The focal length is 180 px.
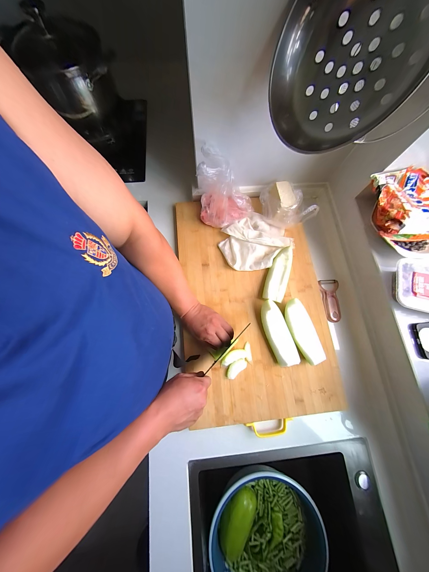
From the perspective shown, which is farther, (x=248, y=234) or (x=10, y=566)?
(x=248, y=234)

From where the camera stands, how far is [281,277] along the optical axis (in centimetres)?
50.6

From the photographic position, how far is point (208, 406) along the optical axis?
459 mm

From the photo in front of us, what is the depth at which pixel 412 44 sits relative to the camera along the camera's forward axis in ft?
0.760

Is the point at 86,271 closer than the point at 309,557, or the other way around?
the point at 86,271

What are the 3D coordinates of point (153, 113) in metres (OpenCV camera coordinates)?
(-0.257, -0.731, 0.768)

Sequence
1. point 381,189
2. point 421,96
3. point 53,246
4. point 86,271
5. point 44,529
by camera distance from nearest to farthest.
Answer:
point 53,246 < point 86,271 < point 44,529 < point 421,96 < point 381,189

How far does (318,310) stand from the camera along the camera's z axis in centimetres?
52.3

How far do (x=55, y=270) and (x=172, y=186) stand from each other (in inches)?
23.86

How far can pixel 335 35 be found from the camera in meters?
0.279

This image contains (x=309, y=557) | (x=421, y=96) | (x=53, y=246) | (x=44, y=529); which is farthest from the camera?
(x=309, y=557)

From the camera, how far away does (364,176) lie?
515mm

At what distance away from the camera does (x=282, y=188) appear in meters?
0.524

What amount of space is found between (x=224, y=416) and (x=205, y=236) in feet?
1.600

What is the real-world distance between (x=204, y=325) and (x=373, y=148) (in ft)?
1.987

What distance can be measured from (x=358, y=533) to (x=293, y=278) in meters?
0.739

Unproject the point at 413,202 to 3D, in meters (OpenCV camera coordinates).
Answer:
(0.477, -0.199, 0.433)

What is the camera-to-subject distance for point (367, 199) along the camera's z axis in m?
0.475

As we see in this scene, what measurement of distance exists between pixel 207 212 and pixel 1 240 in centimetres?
48.2

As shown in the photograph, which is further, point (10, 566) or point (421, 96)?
point (421, 96)

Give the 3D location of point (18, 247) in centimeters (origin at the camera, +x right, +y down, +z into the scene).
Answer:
(-13.5, -2.6, 12.4)

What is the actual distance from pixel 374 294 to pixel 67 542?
75.5cm

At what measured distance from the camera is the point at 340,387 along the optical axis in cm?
47.4
